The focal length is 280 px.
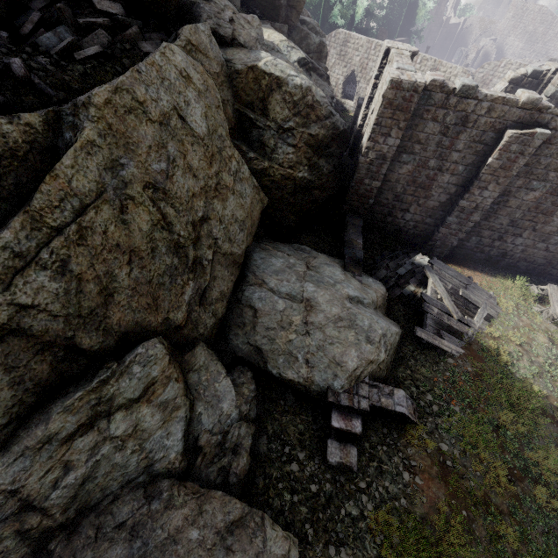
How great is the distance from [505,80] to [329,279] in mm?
18134

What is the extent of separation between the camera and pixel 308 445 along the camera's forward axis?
26.9ft

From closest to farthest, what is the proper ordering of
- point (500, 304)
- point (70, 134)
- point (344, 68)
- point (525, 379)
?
point (70, 134) < point (525, 379) < point (500, 304) < point (344, 68)

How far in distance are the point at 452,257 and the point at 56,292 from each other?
57.4 ft

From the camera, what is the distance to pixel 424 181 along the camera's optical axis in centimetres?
1314

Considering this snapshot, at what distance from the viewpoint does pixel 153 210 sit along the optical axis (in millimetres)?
6890

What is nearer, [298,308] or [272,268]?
[298,308]

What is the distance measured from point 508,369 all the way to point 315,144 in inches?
474

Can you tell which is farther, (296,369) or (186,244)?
(296,369)

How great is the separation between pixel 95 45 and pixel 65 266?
698cm

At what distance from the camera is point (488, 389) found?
10288 millimetres

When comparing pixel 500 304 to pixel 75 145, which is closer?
pixel 75 145

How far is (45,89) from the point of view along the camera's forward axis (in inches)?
260

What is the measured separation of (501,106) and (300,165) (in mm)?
7704

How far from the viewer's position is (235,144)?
10634mm

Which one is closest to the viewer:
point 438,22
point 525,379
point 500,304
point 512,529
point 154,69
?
point 154,69

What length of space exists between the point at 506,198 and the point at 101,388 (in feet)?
55.5

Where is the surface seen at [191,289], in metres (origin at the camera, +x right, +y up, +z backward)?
(-2.52, -0.29, -8.08)

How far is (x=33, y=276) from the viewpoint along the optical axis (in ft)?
16.2

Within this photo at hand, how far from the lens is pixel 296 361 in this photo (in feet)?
29.6

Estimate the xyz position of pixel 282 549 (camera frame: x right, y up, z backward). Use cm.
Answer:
(8, -552, -573)

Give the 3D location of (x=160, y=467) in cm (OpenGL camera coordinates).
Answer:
(-257, -410, -610)

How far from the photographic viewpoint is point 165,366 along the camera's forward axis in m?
6.65
